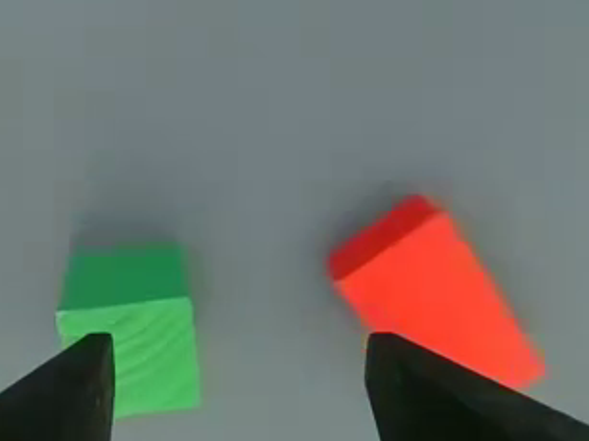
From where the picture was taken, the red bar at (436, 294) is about 0.180 metres away.
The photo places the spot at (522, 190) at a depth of 0.197 metres.
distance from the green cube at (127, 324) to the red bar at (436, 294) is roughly 0.086 metres
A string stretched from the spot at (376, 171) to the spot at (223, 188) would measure 0.043 metres.
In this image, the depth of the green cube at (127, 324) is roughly 0.144 metres.
